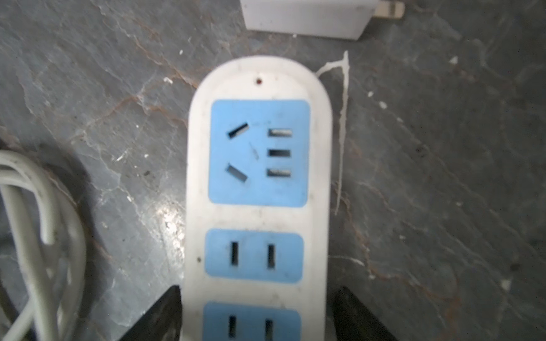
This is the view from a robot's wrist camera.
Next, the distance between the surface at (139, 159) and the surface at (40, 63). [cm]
7.4 centimetres.
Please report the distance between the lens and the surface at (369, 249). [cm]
9.8 centimetres.
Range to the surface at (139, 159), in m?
0.102 metres.
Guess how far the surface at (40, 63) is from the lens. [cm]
10.5 centimetres.
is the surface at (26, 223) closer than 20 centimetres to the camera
Yes.
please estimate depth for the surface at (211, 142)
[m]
0.079 metres.
